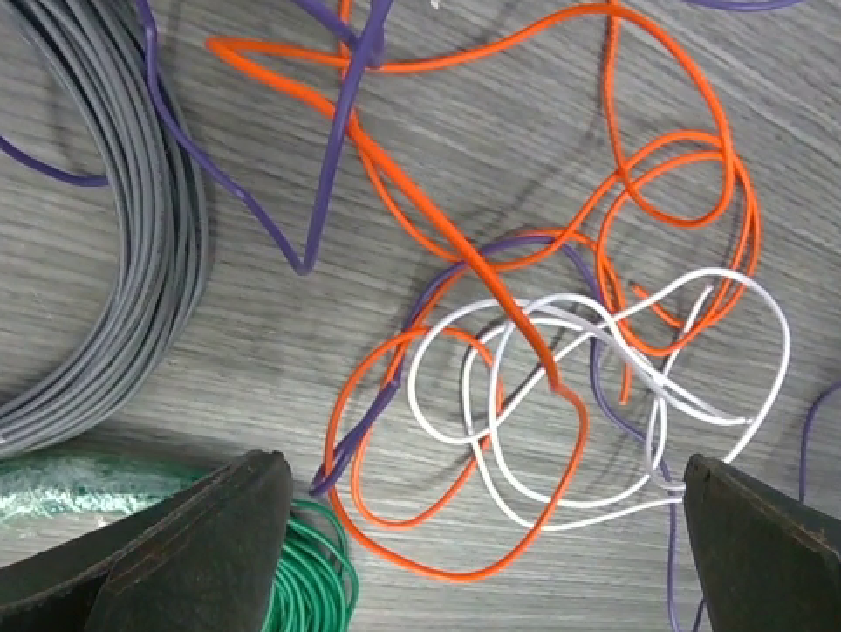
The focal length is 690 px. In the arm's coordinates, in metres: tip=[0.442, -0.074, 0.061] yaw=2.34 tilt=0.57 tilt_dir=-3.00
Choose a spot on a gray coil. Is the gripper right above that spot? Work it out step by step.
Gray coil: at (67, 2)
Spot straight below the gripper: (430, 387)
Error right in the image ≈ -0.066 m
Error up in the image ≈ 0.089 m
Image right, in the arm's axes = (cos(yaw), sin(yaw)) = (cos(2.34), sin(2.34)) = (-0.696, 0.718)
Image up, in the arm's axes = (-sin(yaw), cos(yaw)) = (-0.718, -0.696)
Move = error right × image right + error up × image up = -0.066 × (-0.696, 0.718) + 0.089 × (-0.718, -0.696) = (-0.018, -0.109) m
Goal = tip + move = (0.442, -0.074) + (-0.018, -0.109) = (0.424, -0.183) m
Distance to move = √((-0.018)² + (-0.109)²) = 0.110 m
Lined up (within 0.02 m)? 0.110 ≥ 0.02, so no
